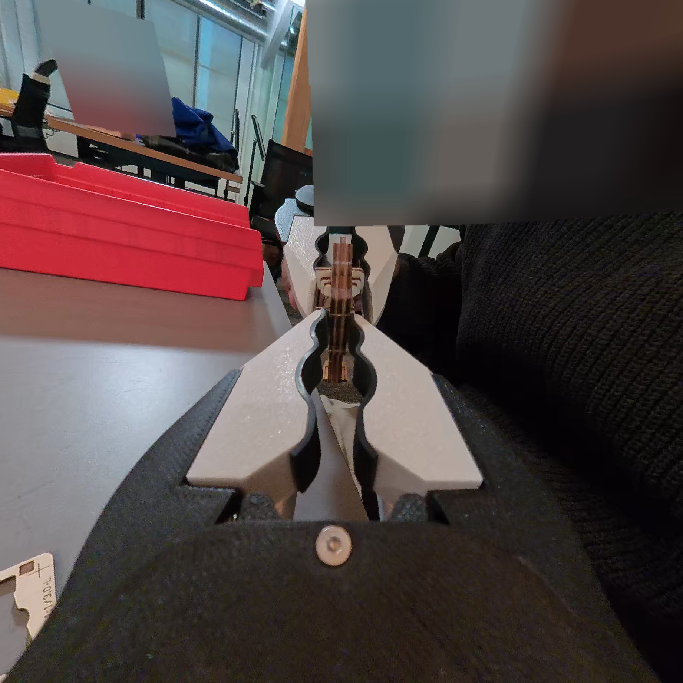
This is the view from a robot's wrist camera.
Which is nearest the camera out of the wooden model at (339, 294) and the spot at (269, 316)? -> the wooden model at (339, 294)
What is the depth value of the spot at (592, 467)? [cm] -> 17.1 centimeters
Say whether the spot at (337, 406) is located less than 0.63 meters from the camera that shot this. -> yes
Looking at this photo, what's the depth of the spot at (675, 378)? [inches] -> 5.3 inches
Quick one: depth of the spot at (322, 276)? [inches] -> 6.0 inches
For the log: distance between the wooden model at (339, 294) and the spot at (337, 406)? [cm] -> 28.4 centimeters
